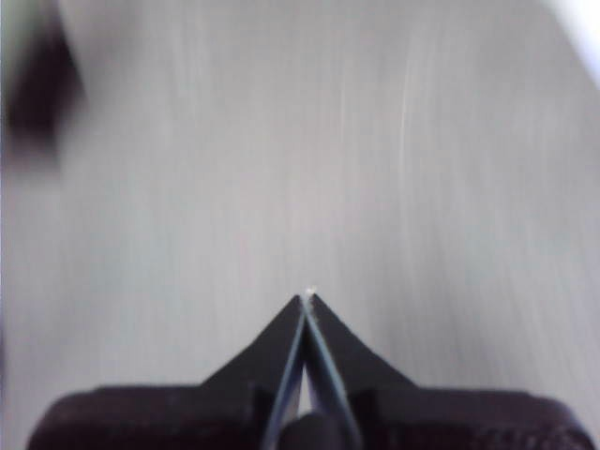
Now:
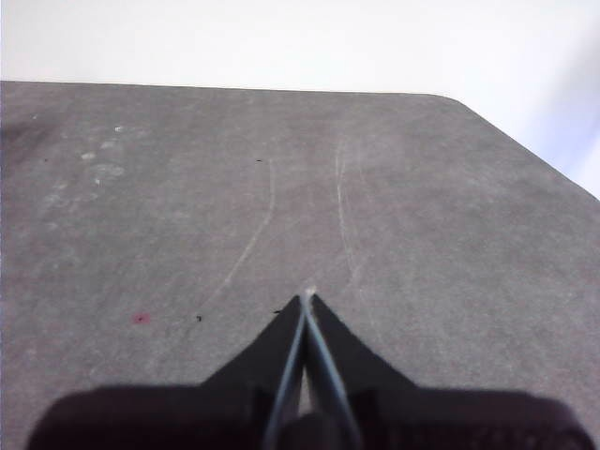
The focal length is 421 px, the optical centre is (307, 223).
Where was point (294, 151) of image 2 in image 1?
[369, 78]
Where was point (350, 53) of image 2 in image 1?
out of view
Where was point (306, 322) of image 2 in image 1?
on the gripper
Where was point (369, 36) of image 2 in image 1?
out of view
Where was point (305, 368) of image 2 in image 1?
on the gripper
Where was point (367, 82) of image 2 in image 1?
out of view
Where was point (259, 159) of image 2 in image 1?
[334, 88]
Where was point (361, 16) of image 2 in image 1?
out of view
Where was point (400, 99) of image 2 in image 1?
out of view
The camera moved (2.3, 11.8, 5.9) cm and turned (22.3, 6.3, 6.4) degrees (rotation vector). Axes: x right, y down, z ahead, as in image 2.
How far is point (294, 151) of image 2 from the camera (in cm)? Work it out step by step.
In image 1: (369, 78)
Lens distortion: small
With the camera's turn undone = (369, 78) rotated by (-22.3, -6.3, -6.4) degrees = (313, 245)
Parallax in y = 245 - 151 = 94 px
Pixels from centre = 245 - 223 = 22 px
Depth = (focal length · move down - pixels from centre · move ahead) / parallax = (421 · 11.8 - 22 · 5.9) / 94 = (4967.8 - 129.8) / 94 = 4838 / 94 = 51.5 cm
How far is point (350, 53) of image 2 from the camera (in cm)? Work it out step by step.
In image 1: out of view, so can't triangulate
Estimated depth ≈ 68.3 cm
